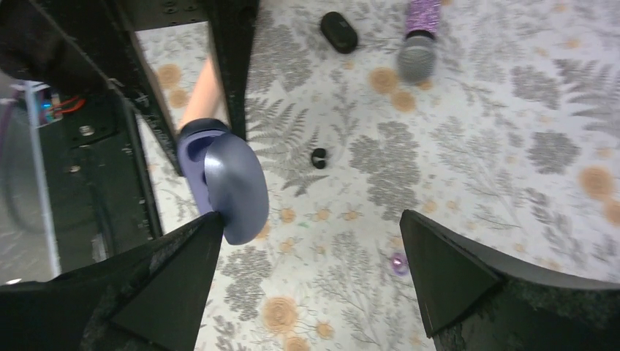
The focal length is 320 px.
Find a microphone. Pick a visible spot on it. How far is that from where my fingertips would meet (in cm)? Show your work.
Where the fingertips would meet: pixel (311, 218), depth ≈ 14.9 cm
Microphone: pixel (416, 55), depth ≈ 38.2 cm
Forward = object depth - fingertip depth = 38.2 - 14.9 = 23.3 cm
Right of the fingertips ≈ 12.6 cm
Down from the fingertips ≈ -16.9 cm
Straight-line distance = √(forward² + right² + down²) = √(23.3² + 12.6² + (-16.9)²) = 31.4 cm
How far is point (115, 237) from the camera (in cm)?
39.6
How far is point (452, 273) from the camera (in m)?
0.095
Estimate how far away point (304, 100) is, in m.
0.427
